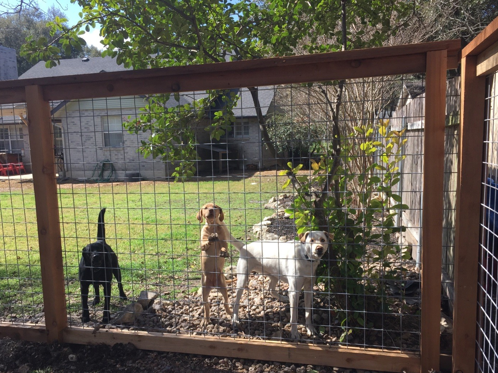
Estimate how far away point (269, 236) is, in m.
7.28
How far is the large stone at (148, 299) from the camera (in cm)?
461.7
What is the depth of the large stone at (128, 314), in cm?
430.1
